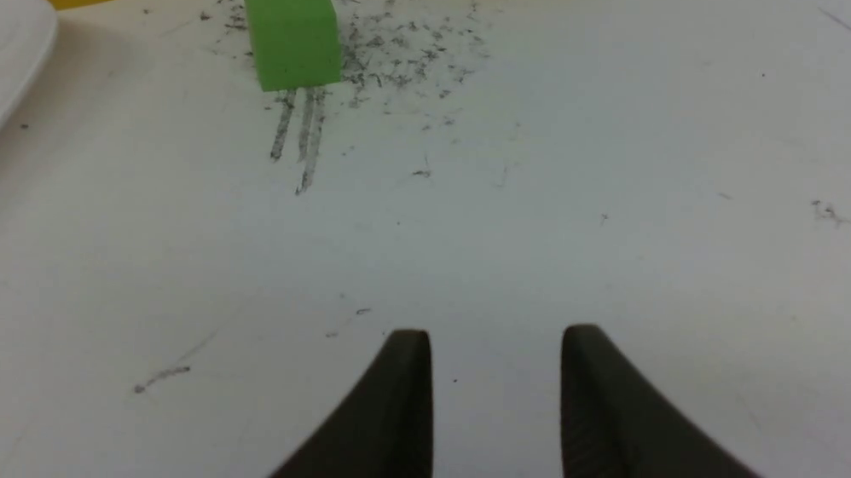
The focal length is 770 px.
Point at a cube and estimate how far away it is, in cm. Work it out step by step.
Pixel: (287, 3)
Endpoints: (250, 38), (336, 26)
Apparent span = √((336 - 250)² + (38 - 26)²) = 87 px
True span ≈ 3.6 cm
Depth = focal length × true span / apparent span = 770 × 3.6 / 87 = 31.9 cm
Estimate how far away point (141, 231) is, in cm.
27.6
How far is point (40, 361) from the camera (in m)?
0.236
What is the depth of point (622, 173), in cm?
31.8
